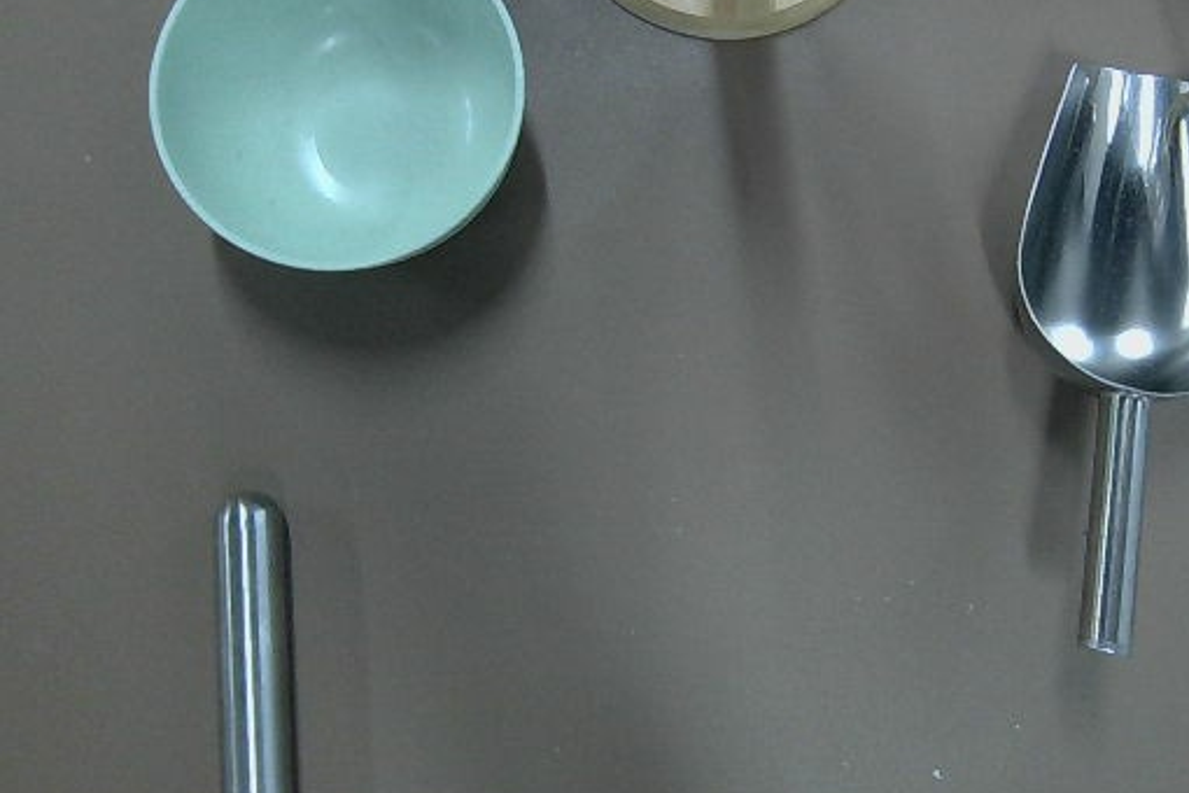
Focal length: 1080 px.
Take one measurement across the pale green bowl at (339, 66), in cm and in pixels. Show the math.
Real span ≈ 13.3 cm
Edge pixels: (150, 90), (523, 90)
Apparent span = 523 - 150 = 373 px
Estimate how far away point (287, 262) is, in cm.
38.3
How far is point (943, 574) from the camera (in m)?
0.437
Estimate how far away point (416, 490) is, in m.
0.432
